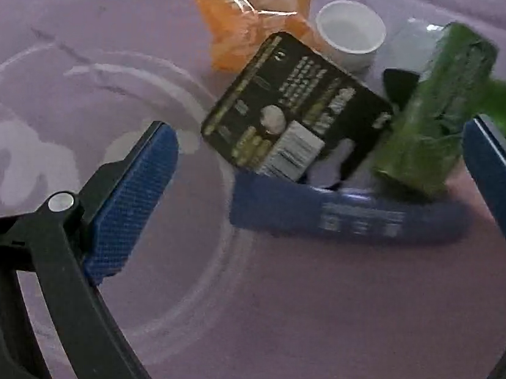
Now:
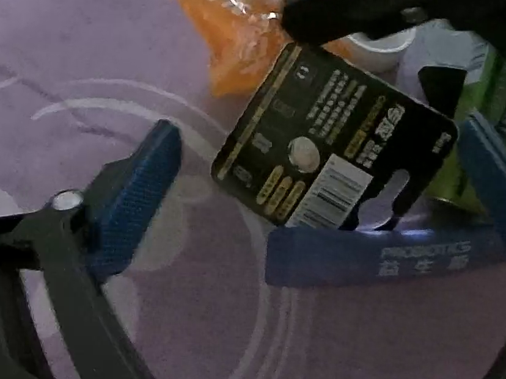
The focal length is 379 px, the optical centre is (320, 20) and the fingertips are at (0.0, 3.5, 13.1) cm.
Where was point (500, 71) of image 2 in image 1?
[446, 73]
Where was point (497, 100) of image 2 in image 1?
[441, 96]
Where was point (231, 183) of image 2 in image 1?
[215, 138]
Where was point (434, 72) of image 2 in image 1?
[395, 74]
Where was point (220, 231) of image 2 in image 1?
[199, 175]
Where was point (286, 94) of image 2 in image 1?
[265, 72]
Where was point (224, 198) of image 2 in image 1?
[207, 150]
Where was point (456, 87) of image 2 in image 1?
[411, 85]
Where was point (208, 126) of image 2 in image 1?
[203, 94]
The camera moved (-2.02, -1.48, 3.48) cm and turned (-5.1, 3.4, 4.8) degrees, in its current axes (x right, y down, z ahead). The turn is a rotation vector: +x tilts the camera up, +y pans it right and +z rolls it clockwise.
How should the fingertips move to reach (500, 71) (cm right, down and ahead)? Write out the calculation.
In image 1: (446, 73)
Lens distortion: too large to triangulate
Depth by eye ~ 13.1 cm
Right of the camera ~ 6.8 cm
Down from the camera ~ 1.9 cm
Offset = (right, down, depth) - fingertips = (6.8, 1.9, 13.1) - (0.0, 3.5, 13.1) = (6.8, -1.6, 0.0) cm
If I closed now, would that point be between the fingertips? no
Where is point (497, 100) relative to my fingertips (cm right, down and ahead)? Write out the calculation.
In image 1: (441, 96)
Lens distortion: too large to triangulate
Depth by eye ~ 12.6 cm
Right of the camera ~ 6.5 cm
Down from the camera ~ 2.9 cm
Offset = (right, down, depth) - fingertips = (6.5, 2.9, 12.6) - (0.0, 3.5, 13.1) = (6.5, -0.6, -0.5) cm
If I closed now, would that point be between the fingertips? no
